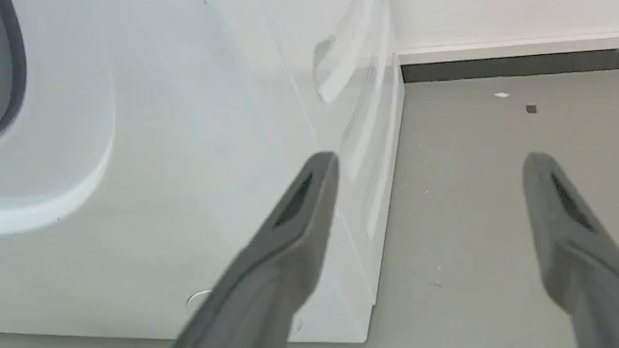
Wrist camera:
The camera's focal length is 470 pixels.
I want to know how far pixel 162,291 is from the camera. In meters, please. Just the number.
0.502
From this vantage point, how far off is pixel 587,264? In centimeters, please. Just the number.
7.5
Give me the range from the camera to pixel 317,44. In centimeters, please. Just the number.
39.1
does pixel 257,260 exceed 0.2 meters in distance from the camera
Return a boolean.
false
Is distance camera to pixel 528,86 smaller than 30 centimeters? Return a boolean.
false
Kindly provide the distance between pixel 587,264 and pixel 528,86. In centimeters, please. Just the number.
77.8
